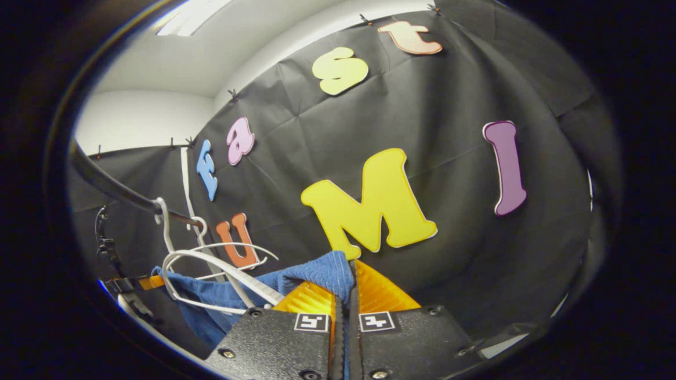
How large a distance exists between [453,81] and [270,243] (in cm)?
94.9

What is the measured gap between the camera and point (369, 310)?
2.97 inches

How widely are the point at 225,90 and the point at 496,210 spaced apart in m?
2.538

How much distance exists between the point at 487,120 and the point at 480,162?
15.0cm

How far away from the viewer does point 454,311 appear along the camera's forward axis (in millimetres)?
416

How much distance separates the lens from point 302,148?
630 mm

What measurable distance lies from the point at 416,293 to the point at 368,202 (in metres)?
0.378

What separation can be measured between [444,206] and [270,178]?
0.607 meters

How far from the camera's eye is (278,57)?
3.905ft

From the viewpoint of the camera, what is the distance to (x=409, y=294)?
47.4 centimetres

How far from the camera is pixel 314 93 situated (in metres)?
0.619

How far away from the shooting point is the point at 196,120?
4.914 feet

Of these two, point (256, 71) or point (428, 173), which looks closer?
point (428, 173)

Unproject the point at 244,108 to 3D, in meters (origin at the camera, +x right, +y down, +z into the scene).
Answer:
(-0.482, -0.471, 0.774)

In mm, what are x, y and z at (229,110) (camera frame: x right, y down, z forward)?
(-619, -506, 826)

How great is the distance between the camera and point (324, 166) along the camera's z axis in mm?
591

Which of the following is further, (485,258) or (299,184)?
(299,184)

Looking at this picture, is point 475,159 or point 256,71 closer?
point 475,159

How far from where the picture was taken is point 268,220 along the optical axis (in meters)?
0.688

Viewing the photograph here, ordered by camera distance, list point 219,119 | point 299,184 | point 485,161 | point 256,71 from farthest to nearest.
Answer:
point 256,71 → point 219,119 → point 299,184 → point 485,161

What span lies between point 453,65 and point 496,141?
33.2 centimetres

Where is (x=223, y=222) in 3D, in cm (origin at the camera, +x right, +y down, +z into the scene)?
(-59.8, 19.3, 82.1)

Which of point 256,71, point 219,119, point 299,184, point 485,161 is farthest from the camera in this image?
point 256,71
